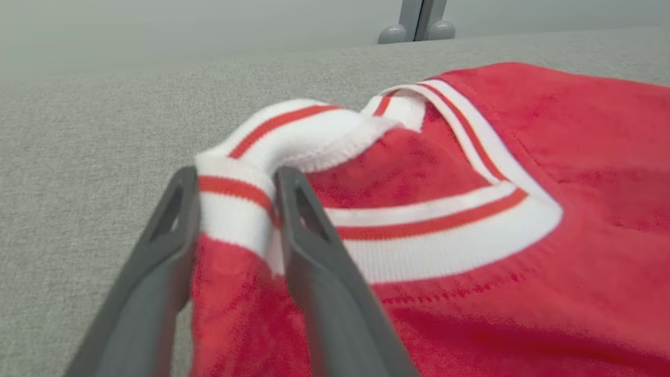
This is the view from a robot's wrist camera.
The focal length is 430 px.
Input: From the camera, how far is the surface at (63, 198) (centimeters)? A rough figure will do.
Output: Depth: 19 cm.
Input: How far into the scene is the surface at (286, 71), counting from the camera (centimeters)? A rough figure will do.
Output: About 29 cm from the camera.
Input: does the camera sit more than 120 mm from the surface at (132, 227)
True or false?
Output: True.
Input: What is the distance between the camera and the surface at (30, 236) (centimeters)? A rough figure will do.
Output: It's about 17 cm away.
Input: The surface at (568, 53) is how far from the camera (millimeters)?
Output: Approximately 328 mm.
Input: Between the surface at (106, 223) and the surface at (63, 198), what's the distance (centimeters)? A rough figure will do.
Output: Just about 3 cm.
